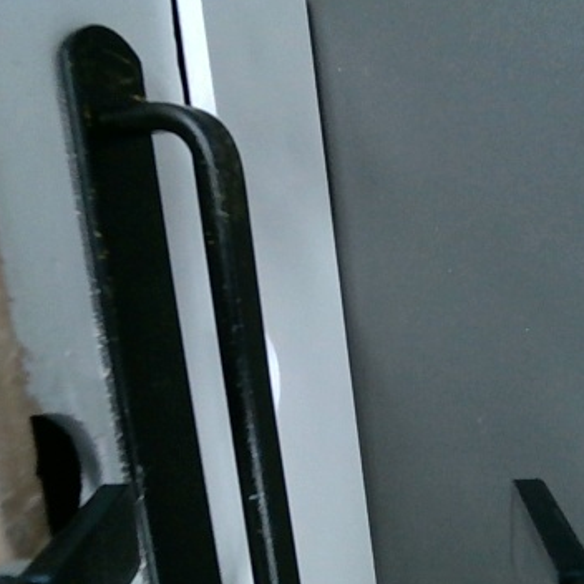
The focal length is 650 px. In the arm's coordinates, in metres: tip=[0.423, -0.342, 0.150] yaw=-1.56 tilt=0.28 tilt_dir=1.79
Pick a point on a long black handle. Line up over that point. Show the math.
Long black handle: pixel (233, 374)
Spot straight below the gripper: (432, 361)
Error right in the picture ≈ -0.024 m
Error up in the picture ≈ 0.038 m, ignoring height (the point only appears below the landing spot because of the viewpoint)
Picture right, in the arm's axes = (cos(yaw), sin(yaw)) = (cos(-1.56), sin(-1.56)) = (0.011, -1.000)
Picture up, in the arm's axes = (-sin(yaw), cos(yaw)) = (1.000, 0.011)
Move = error right × picture right + error up × picture up = -0.024 × (0.011, -1.000) + 0.038 × (1.000, 0.011) = (0.038, 0.024) m
Goal = tip + move = (0.423, -0.342) + (0.038, 0.024) = (0.461, -0.318) m
Length of the move = √(0.038² + 0.024²) = 0.045 m
Lined up already (within 0.02 m)? 0.045 ≥ 0.02, so no
